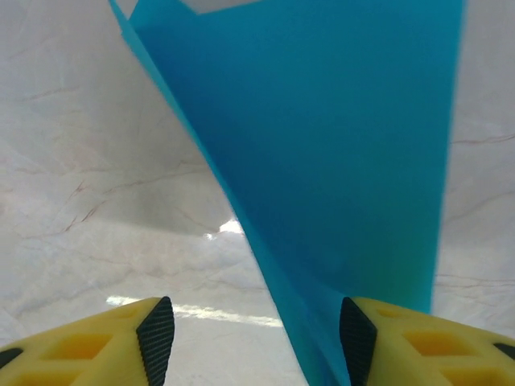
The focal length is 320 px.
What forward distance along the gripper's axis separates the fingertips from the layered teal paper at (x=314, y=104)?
About 24 millimeters, forward only.
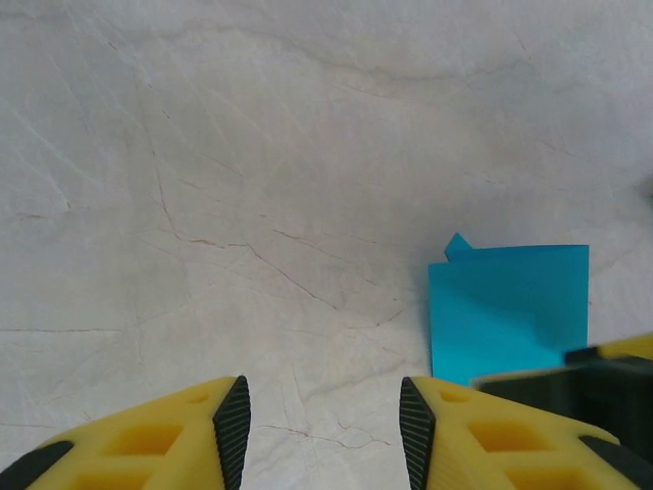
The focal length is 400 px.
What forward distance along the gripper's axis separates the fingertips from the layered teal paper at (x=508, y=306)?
About 130 millimeters, forward only.
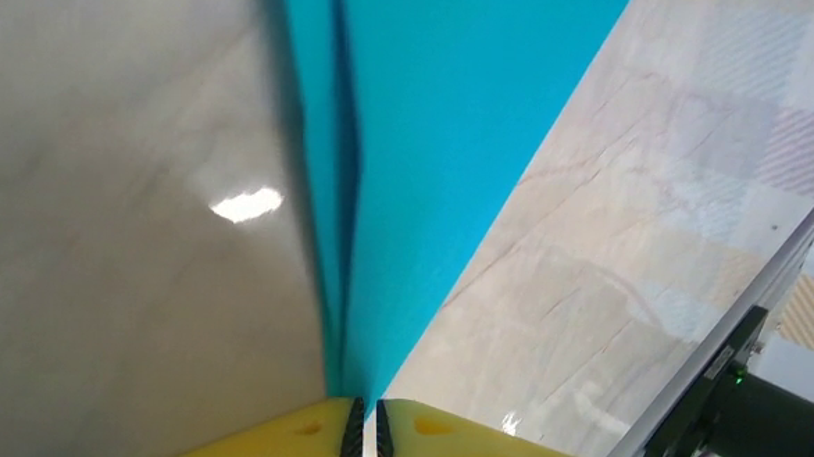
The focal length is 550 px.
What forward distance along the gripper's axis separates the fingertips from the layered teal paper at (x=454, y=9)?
About 11 millimeters, forward only.
